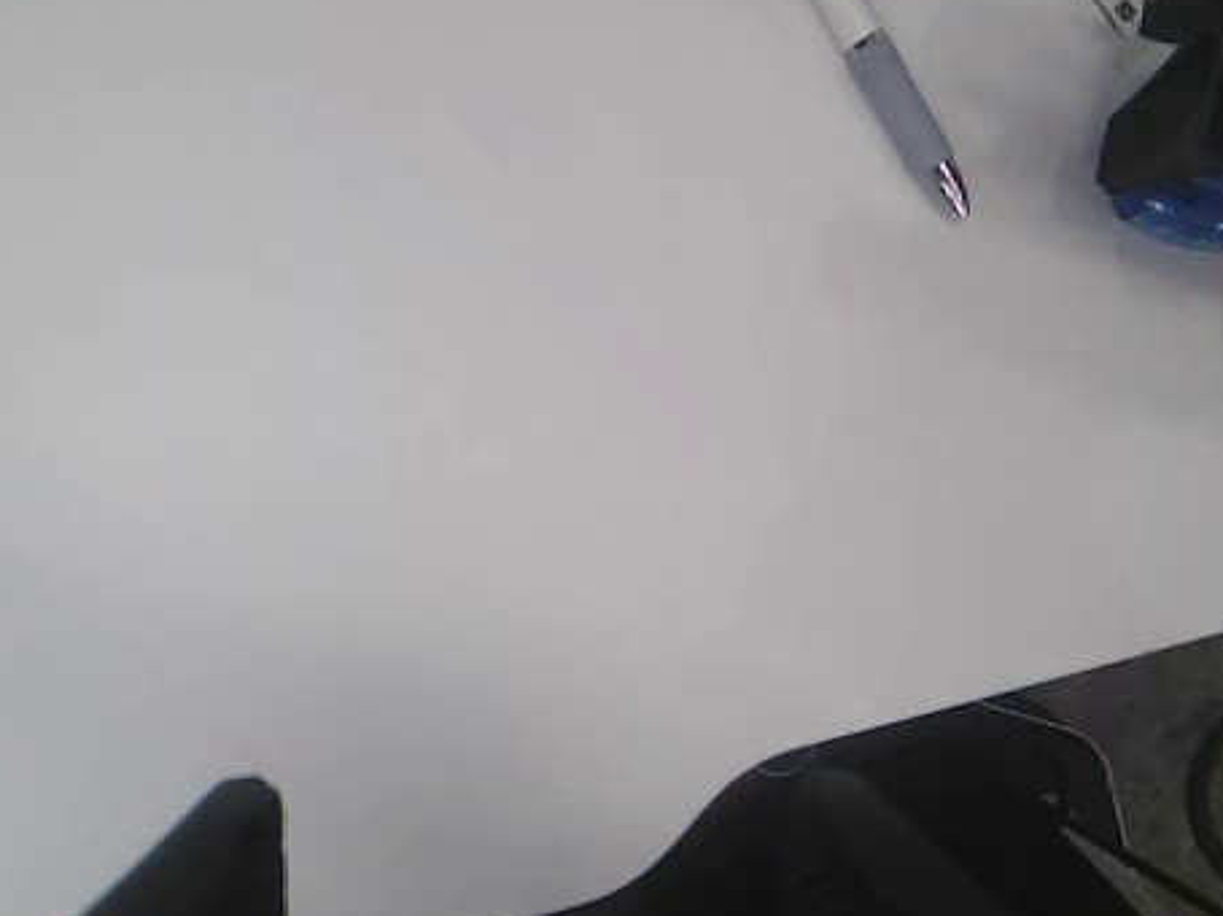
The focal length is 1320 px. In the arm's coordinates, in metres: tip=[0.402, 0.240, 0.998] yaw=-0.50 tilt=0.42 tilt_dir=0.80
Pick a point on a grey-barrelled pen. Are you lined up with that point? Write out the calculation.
Grey-barrelled pen: at (860, 25)
Where the gripper would land: (419, 670)
Error right in the picture ≈ 0.118 m
Error up in the picture ≈ 0.175 m
Picture right, in the arm's axes = (cos(yaw), sin(yaw)) = (cos(-0.50), sin(-0.50)) = (0.878, -0.479)
Picture up, in the arm's axes = (-sin(yaw), cos(yaw)) = (0.479, 0.878)
Move = error right × picture right + error up × picture up = 0.118 × (0.878, -0.479) + 0.175 × (0.479, 0.878) = (0.187, 0.097) m
Goal = tip + move = (0.402, 0.240) + (0.187, 0.097) = (0.589, 0.337) m
Distance to move = √(0.187² + 0.097²) = 0.211 m
Lined up (within 0.02 m)? 0.211 ≥ 0.02, so no
